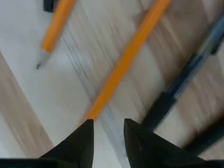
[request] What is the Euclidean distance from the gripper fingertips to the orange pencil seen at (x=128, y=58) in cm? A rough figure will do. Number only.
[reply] 5
